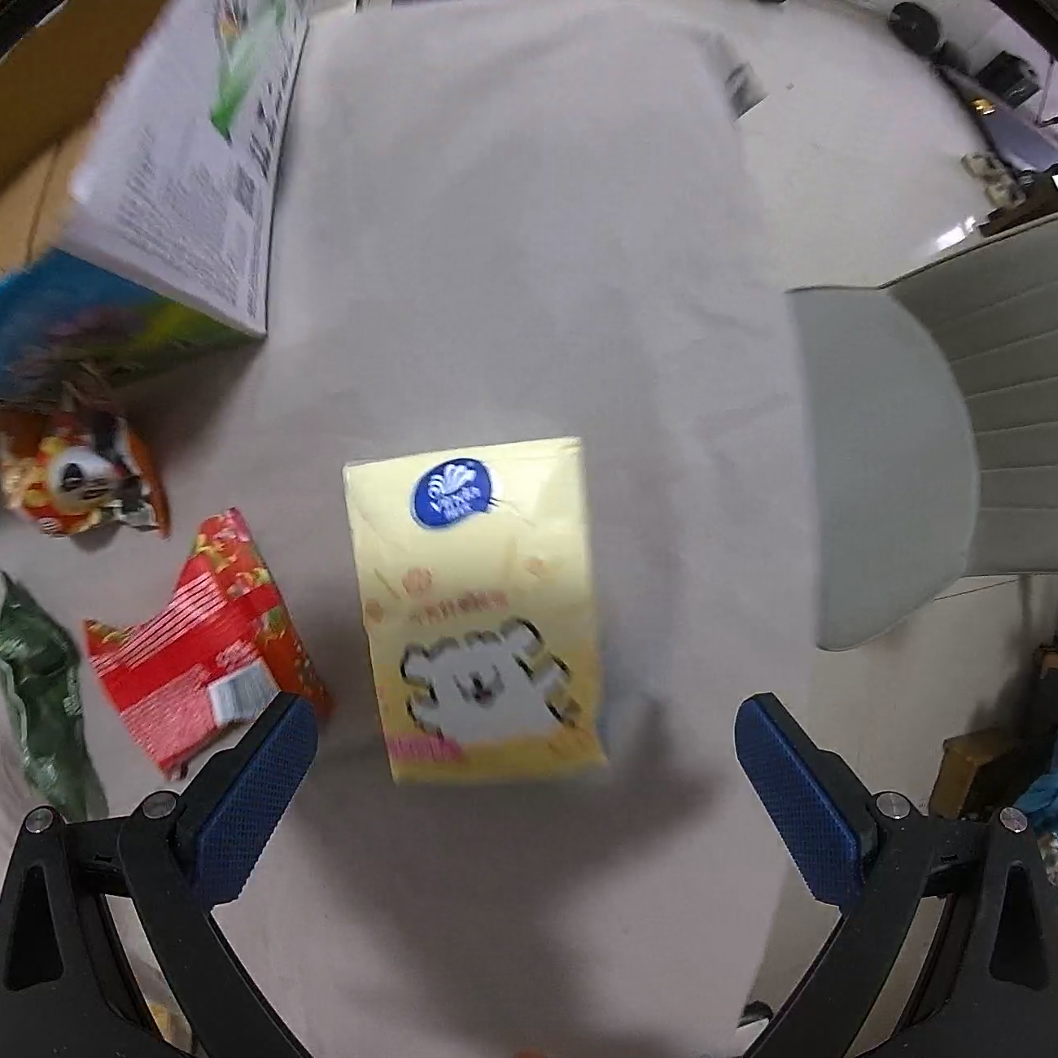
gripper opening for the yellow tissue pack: 7 cm
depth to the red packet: 13 cm
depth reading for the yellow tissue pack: 14 cm
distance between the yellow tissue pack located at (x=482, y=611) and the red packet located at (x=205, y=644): 9 cm
